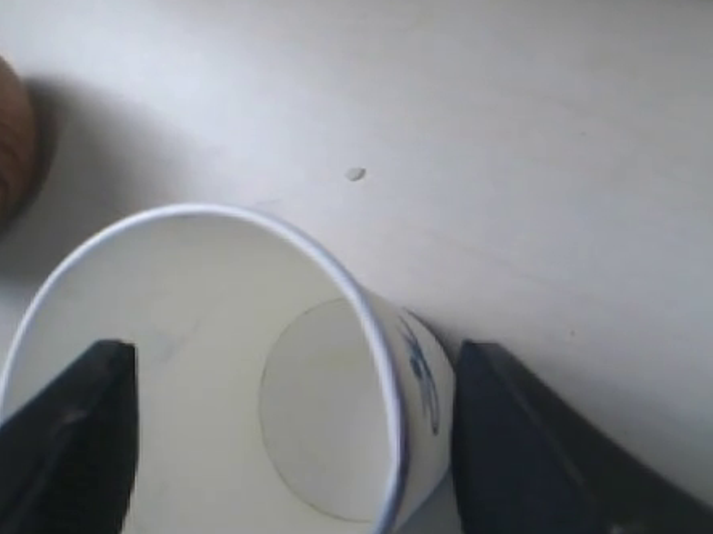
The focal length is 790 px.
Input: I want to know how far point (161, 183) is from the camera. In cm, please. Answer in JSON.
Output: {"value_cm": 23.7}
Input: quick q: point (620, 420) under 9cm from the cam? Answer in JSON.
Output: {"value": false}
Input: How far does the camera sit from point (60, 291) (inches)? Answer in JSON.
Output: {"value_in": 5.6}
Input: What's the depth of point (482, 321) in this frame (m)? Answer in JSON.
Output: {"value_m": 0.197}
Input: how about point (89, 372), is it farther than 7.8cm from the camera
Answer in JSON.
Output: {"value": true}
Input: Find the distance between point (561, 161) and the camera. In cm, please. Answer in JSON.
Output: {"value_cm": 19.5}
